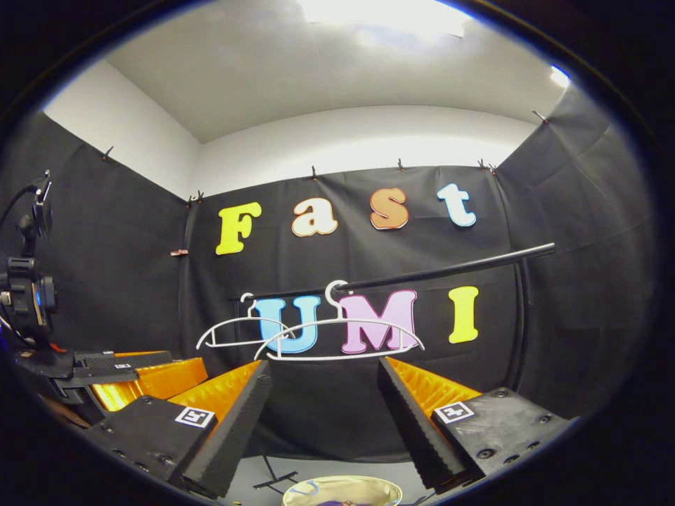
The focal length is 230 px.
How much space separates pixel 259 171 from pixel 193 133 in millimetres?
1202

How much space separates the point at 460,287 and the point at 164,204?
166.1 cm

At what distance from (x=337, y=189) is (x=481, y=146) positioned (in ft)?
5.054

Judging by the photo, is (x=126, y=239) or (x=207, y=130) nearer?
(x=126, y=239)

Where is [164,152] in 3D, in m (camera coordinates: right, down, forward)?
(-1.592, -1.106, 1.432)

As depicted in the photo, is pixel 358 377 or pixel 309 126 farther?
pixel 309 126

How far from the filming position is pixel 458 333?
0.824 m

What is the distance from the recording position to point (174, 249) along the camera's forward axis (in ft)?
3.436

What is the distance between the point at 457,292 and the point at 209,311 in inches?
47.06

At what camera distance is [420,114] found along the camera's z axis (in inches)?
67.10

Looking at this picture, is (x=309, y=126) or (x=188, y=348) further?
(x=309, y=126)

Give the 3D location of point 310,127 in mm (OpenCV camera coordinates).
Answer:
(-220, -1301, 1749)

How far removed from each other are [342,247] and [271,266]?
352 millimetres

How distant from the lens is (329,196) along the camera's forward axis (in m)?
1.152

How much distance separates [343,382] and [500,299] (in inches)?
33.40

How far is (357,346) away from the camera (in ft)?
2.857

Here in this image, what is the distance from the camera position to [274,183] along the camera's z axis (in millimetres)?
1215

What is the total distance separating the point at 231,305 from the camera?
998 millimetres

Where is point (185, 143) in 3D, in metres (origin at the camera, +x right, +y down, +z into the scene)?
(-1.559, -1.347, 1.700)

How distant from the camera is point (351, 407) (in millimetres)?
781

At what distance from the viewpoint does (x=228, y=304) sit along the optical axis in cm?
99.8
